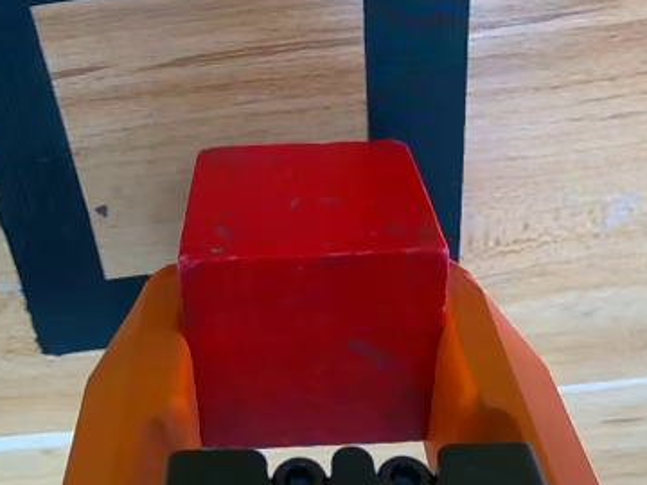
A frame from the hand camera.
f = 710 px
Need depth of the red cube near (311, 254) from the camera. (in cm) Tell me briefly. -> Along the camera's viewing axis, the red cube near (311, 254) is 10.4 centimeters out.
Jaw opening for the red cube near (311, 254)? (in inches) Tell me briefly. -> A gripper closing on the red cube near (311, 254) needs an opening of about 1.6 inches.
